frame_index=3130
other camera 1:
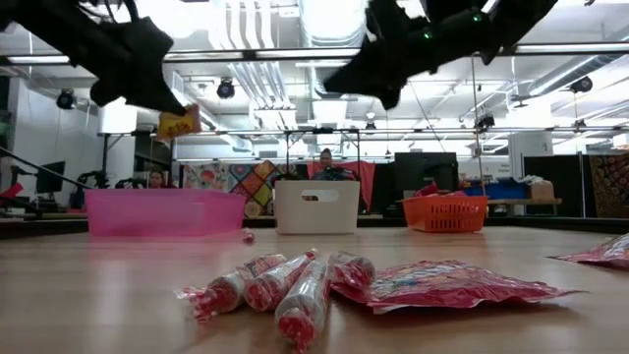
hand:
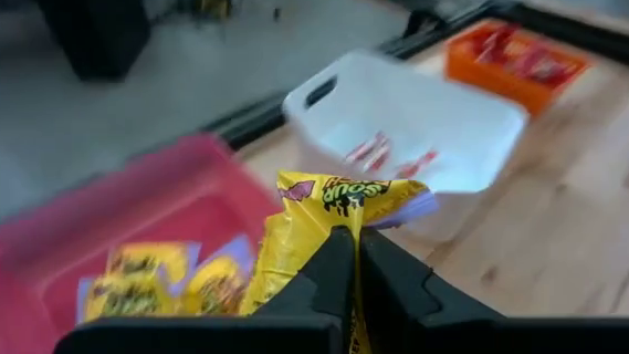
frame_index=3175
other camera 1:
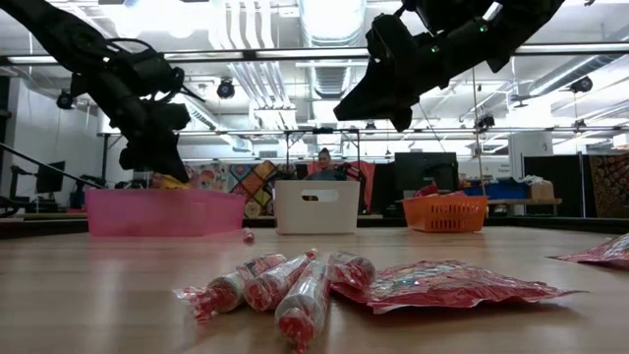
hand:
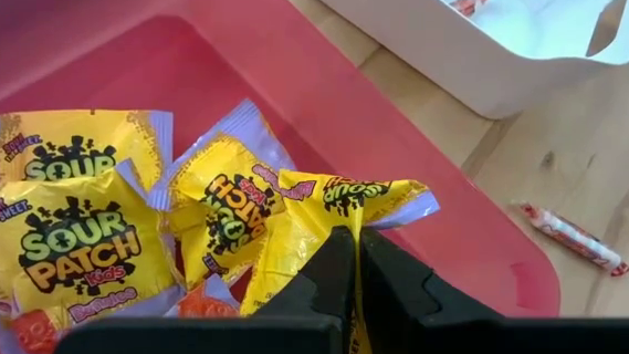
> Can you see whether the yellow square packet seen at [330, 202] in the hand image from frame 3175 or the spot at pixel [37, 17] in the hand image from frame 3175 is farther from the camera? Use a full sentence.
Of the yellow square packet seen at [330, 202] in the hand image from frame 3175 and the spot at pixel [37, 17] in the hand image from frame 3175, the more distant from the viewpoint is the spot at pixel [37, 17] in the hand image from frame 3175.
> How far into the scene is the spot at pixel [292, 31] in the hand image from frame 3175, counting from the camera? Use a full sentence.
Seen from the camera, the spot at pixel [292, 31] in the hand image from frame 3175 lies at a depth of 18.6 cm.
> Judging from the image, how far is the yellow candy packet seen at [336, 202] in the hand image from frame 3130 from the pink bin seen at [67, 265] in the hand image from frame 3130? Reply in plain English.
Straight-line distance, the yellow candy packet seen at [336, 202] in the hand image from frame 3130 to the pink bin seen at [67, 265] in the hand image from frame 3130: 29.7 cm.
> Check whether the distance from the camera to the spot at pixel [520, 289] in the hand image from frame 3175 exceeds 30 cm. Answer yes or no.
No.
